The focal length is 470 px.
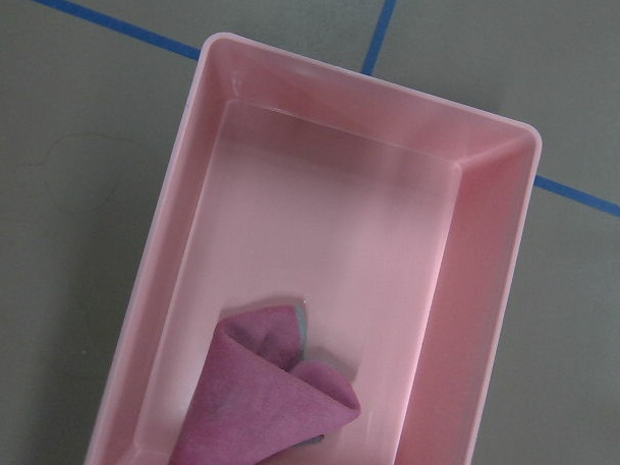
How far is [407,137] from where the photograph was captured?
40.7 cm

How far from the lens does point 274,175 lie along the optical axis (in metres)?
0.41

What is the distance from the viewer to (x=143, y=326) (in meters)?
0.33

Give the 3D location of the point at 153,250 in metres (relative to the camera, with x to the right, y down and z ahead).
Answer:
(-0.101, 0.012, 0.304)

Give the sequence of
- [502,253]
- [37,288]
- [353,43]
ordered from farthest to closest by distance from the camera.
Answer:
[353,43], [37,288], [502,253]

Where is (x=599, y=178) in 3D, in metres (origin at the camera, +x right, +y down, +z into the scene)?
(0.277, -0.052, 0.449)

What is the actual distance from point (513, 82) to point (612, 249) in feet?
0.61

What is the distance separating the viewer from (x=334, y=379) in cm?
38.7

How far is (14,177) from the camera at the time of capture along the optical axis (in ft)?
1.27

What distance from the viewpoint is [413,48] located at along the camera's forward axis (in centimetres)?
43.1

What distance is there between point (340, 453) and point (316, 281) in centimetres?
15.0

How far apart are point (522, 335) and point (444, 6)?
0.31 metres

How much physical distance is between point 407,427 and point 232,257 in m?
0.21

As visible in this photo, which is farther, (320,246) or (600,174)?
(600,174)

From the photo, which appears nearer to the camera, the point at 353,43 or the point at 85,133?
the point at 85,133

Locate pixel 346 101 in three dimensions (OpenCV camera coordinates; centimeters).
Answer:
(2.8, -10.2, 36.3)

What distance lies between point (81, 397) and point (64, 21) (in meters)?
0.31

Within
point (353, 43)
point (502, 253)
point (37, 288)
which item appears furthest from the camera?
point (353, 43)

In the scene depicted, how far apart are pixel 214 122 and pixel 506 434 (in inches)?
14.89

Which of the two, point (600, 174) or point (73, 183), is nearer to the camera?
point (73, 183)

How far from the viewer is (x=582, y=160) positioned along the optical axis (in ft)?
1.47

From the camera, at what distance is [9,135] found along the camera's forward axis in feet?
1.27

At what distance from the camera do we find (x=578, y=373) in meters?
0.44
